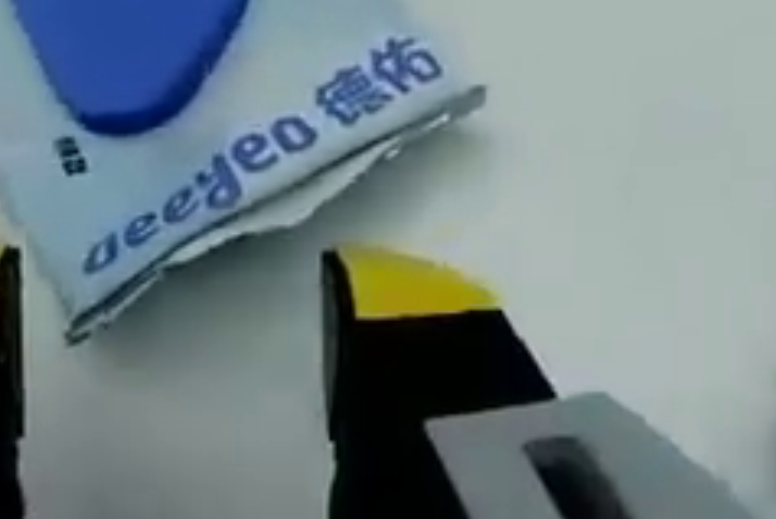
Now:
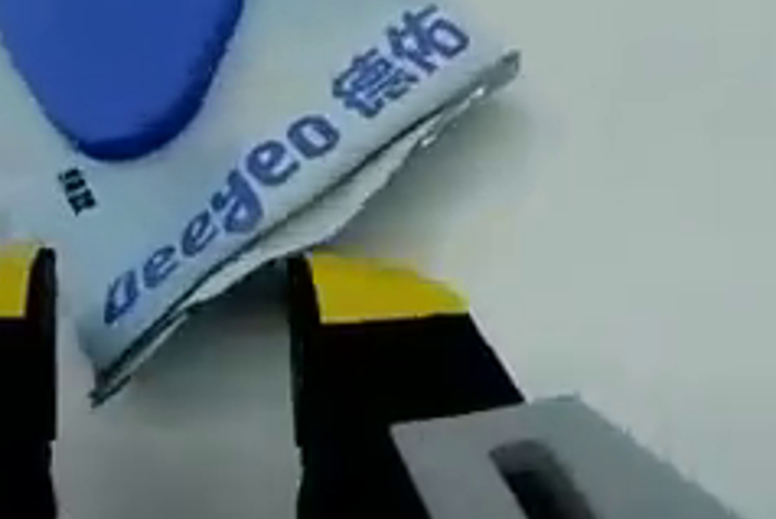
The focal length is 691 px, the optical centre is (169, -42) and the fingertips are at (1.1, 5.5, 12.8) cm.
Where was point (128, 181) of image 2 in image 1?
[120, 153]
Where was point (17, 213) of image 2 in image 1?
[13, 175]
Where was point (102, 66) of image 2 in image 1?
[108, 48]
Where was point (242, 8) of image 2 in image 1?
[245, 10]
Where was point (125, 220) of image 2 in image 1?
[113, 188]
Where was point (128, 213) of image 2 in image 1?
[116, 182]
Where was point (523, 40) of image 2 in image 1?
[490, 76]
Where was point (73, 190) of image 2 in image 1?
[67, 156]
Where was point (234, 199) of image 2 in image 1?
[216, 179]
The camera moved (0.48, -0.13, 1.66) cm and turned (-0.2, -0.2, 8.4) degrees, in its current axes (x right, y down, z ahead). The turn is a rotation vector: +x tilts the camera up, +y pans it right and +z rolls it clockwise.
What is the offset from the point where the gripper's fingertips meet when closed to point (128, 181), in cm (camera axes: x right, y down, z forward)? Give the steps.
Match in image 1: (120, 153)
Lens distortion: small
Corrected for the turn = (120, 153) rotated by (0.2, 0.2, -8.4) degrees = (151, 155)
Disparity in y = 155 - 181 = -26 px
Pixels from centre = 155 - (-42) = 197 px
Depth = (focal length · move down - pixels from centre · move ahead) / disparity = (691 · (-0.13) - 197 · 1.66) / (-26) = (-89.83 - 327.02) / (-26) = -416.85 / (-26) = 16.0 cm
Right of the camera ≈ -1.0 cm
Down from the camera ≈ 5.4 cm
Offset = (right, down, depth) - fingertips = (-1.0, 5.4, 16.0) - (1.1, 5.5, 12.8) = (-2.1, -0.1, 3.2) cm
Would the fingertips close on that exact spot? no
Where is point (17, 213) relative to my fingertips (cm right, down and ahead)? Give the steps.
Match in image 1: (13, 175)
Lens distortion: too large to triangulate
Depth by eye ≈ 15.7 cm
Right of the camera ≈ -3.7 cm
Down from the camera ≈ 6.2 cm
Offset = (right, down, depth) - fingertips = (-3.7, 6.2, 15.7) - (1.1, 5.5, 12.8) = (-4.8, 0.7, 2.9) cm
Would the fingertips close on that exact spot? no
